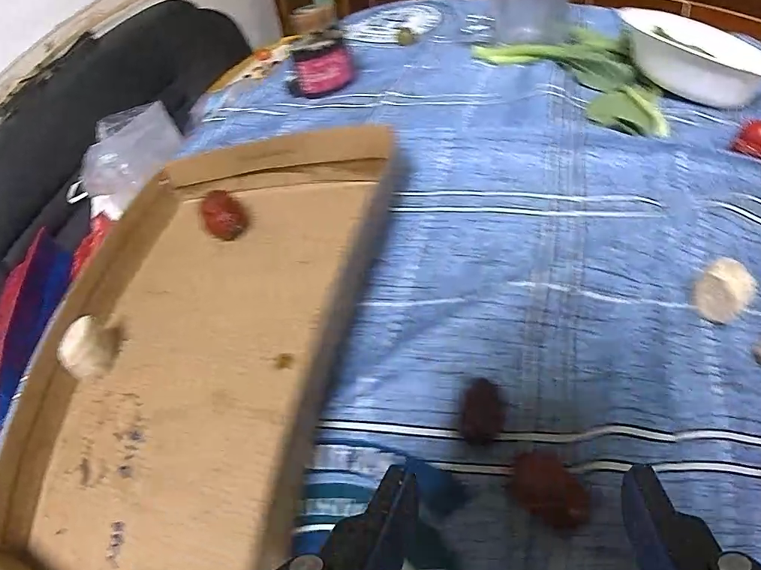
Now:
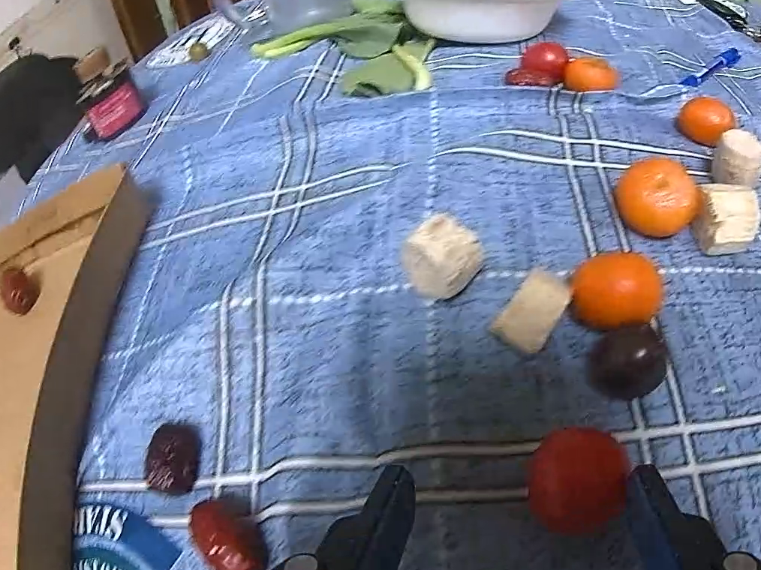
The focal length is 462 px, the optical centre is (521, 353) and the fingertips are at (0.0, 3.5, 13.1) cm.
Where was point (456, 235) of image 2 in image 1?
[747, 279]
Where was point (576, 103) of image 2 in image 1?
out of view
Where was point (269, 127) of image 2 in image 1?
[529, 135]
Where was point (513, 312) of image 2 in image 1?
out of view
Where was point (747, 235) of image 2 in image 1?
out of view
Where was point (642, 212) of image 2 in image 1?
out of view
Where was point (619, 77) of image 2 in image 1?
out of view
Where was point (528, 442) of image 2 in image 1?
out of view
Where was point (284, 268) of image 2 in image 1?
[593, 267]
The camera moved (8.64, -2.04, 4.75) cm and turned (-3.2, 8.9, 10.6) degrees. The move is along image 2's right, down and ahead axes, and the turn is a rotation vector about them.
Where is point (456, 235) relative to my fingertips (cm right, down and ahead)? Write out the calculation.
Match in image 1: (747, 279)
Lens distortion: too large to triangulate
Depth ≈ 15.7 cm
Right of the camera = (x - centre x) · depth / focal length = (456 - 521) · 15.7 / 462 = -2.2 cm
Down from the camera = (y - centre y) · depth / focal length = (235 - 353) · 15.7 / 462 = -4.0 cm
Offset = (right, down, depth) - fingertips = (-2.2, -4.0, 15.7) - (0.0, 3.5, 13.1) = (-2.2, -7.5, 2.6) cm
Between the fingers? no
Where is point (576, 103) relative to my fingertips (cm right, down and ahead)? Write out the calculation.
Match in image 1: out of view, so can't triangulate
Depth ≈ 24.0 cm
Right of the camera ≈ 3.2 cm
Down from the camera ≈ -14.7 cm
Offset = (right, down, depth) - fingertips = (3.2, -14.7, 24.0) - (0.0, 3.5, 13.1) = (3.2, -18.2, 10.9) cm
Between the fingers? no
